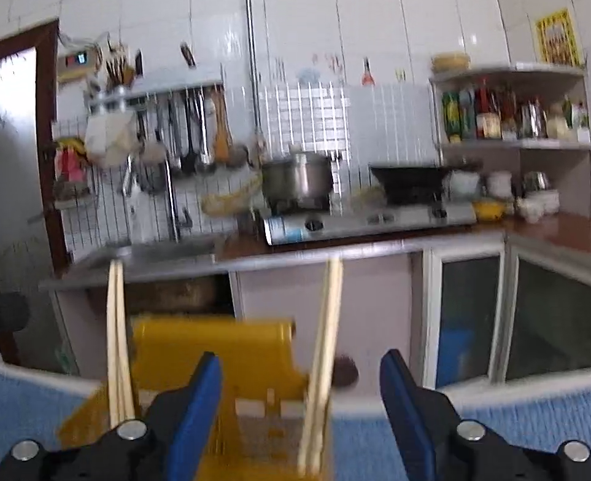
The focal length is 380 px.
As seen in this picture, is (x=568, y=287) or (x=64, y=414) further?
(x=568, y=287)

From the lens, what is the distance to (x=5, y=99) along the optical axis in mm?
1390

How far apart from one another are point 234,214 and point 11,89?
4.436 feet

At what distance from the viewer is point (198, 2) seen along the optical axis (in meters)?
1.42

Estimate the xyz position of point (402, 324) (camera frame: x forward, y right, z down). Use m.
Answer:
(1.238, 0.366, 0.286)

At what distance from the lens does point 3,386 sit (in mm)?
409

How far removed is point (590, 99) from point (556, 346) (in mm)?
1057

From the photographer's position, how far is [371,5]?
152.2 cm

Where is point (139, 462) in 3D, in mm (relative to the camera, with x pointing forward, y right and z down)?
(65, -33, 46)

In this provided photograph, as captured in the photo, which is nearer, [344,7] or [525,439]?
[525,439]

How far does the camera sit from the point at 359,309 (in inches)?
46.99

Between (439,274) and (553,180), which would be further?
(553,180)

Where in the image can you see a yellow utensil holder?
[247,463]

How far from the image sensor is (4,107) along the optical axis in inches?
55.07

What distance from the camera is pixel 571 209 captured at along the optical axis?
1.37 m

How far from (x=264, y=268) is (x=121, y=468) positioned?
1.00 meters

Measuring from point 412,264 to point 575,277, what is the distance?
20.92 inches

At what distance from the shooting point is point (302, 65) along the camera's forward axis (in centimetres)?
153.6
